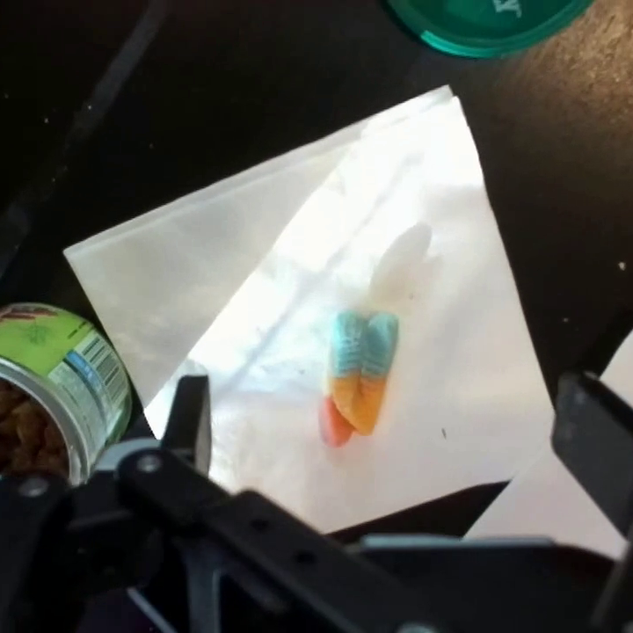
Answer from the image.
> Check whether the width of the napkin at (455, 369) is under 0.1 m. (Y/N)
N.
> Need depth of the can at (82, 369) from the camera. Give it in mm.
252 mm.
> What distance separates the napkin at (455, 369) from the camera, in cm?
27.8 cm.
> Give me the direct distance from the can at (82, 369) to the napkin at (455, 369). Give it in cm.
15.6 cm.
